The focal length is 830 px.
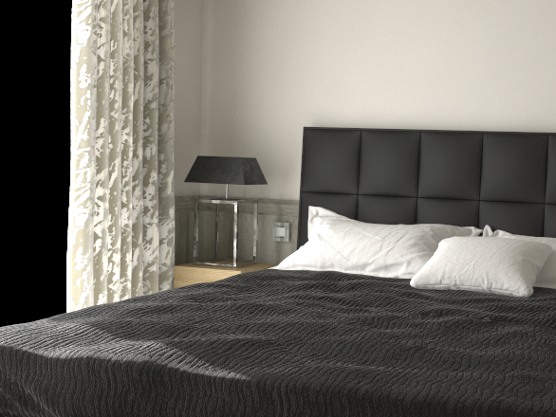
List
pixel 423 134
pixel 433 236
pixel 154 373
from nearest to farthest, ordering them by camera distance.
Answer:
pixel 154 373 → pixel 433 236 → pixel 423 134

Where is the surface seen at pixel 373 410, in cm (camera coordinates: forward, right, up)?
(227, 26, -56)

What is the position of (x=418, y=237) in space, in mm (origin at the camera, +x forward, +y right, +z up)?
(4649, 792, -164)

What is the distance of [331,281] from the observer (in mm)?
4400

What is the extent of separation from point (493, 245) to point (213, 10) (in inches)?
109

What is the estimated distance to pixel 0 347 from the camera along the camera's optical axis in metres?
2.88

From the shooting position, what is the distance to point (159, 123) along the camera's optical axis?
5.33m

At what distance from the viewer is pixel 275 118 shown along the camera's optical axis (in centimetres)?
565

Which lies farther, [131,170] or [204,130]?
[204,130]

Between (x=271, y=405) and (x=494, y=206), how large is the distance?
2810 millimetres

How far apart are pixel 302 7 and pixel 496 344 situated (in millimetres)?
3295

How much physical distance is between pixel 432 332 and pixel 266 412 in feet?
2.81

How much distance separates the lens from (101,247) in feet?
16.1

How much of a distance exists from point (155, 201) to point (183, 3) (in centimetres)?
138

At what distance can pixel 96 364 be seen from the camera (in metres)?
2.69

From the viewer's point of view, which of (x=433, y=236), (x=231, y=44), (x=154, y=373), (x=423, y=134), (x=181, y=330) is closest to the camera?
(x=154, y=373)

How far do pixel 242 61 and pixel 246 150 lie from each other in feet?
1.97

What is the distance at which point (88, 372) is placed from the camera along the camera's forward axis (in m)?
2.70

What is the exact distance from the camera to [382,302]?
367 cm

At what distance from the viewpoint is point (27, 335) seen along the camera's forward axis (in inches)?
118

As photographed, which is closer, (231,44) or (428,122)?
(428,122)

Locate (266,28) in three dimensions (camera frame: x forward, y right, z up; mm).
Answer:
(5659, -69, 1199)
